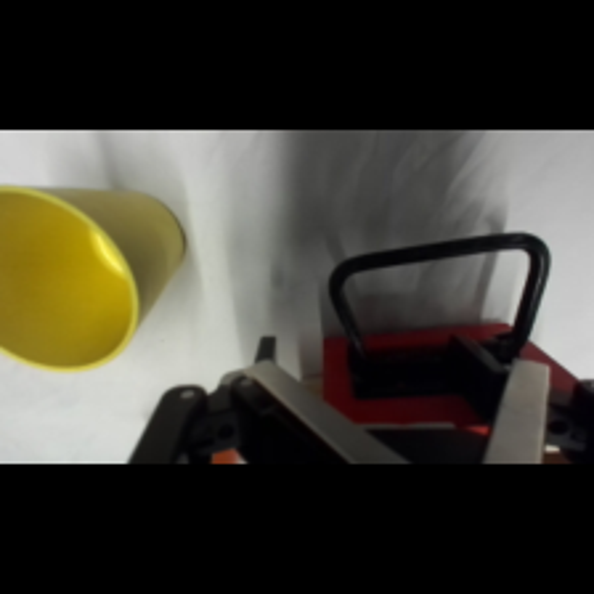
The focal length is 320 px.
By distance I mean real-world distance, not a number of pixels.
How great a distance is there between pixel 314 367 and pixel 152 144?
17.3 centimetres

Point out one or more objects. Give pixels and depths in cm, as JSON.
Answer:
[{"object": "yellow cup", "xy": [70, 277], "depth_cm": 18.3}]

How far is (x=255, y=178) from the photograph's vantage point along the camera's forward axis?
7.28 inches

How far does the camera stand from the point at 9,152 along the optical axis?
0.606 feet

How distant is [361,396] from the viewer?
16.1 cm

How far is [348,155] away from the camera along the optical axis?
179mm

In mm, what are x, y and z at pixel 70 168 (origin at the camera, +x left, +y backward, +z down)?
(133, -187, -77)

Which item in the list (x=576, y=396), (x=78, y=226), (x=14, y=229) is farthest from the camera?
(x=78, y=226)

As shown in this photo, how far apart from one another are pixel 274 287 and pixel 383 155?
0.332ft

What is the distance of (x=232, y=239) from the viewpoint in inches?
7.84

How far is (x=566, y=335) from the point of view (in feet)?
0.71

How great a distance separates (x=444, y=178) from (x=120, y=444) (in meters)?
0.31

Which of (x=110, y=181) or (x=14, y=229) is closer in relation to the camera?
(x=14, y=229)

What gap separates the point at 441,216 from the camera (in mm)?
189

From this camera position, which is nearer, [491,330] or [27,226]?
[27,226]

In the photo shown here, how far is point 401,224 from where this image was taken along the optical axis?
0.630 ft

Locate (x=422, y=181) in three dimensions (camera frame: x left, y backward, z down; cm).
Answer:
(-7.1, -18.3, -6.8)

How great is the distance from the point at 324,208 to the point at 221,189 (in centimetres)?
6.2
